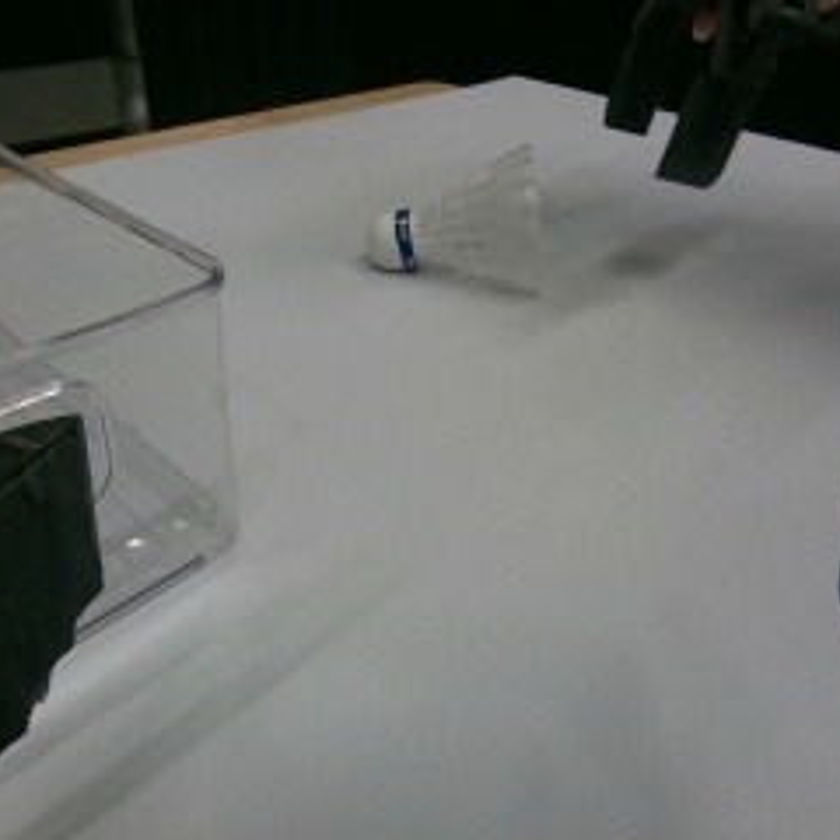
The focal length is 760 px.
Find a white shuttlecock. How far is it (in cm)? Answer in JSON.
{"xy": [467, 236], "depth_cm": 33.5}
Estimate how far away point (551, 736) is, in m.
0.166
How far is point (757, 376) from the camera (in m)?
0.296
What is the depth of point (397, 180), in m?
0.444
